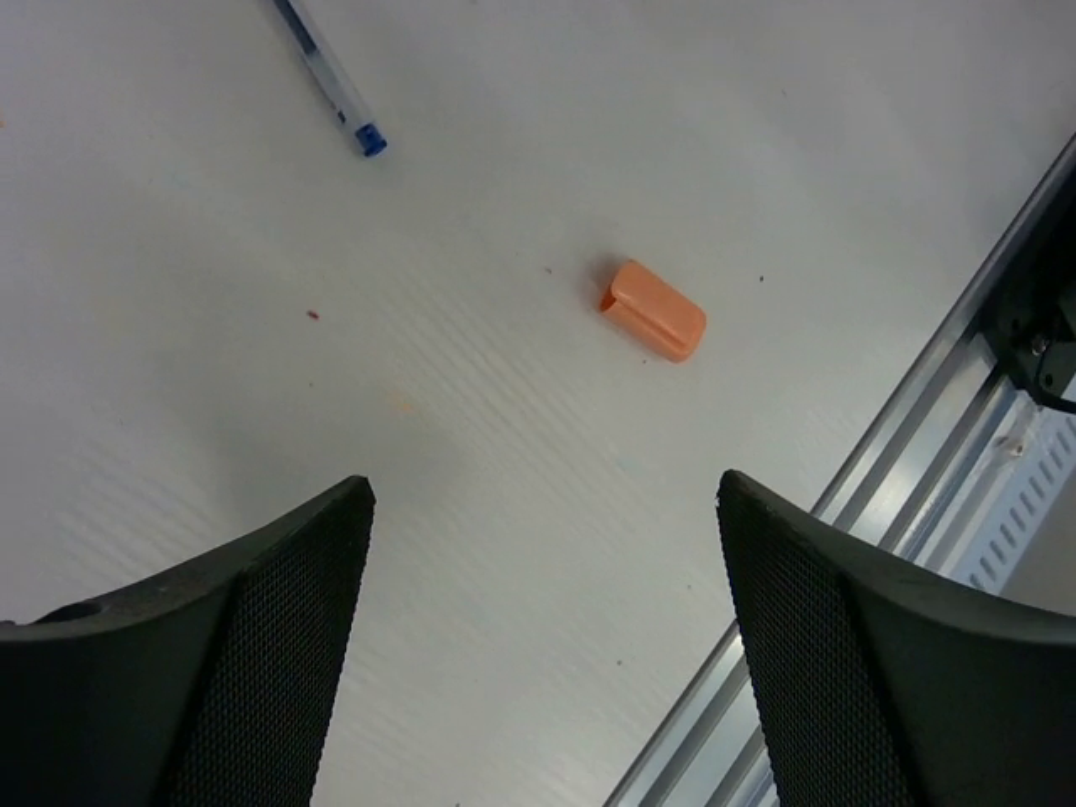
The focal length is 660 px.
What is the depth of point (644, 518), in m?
0.260
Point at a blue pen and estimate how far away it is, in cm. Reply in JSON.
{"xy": [353, 113], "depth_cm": 20.7}
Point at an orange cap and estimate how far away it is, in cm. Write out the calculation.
Pixel: (641, 301)
Edges: (637, 337), (672, 287)
Size in the image = √((672 − 637)² + (337 − 287)²) = 61 px
True size ≈ 2.2 cm
Depth = focal length × true size / size in the image = 660 × 2.2 / 61 = 23.8 cm
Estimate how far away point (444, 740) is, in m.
0.232
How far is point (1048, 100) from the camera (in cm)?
34.5
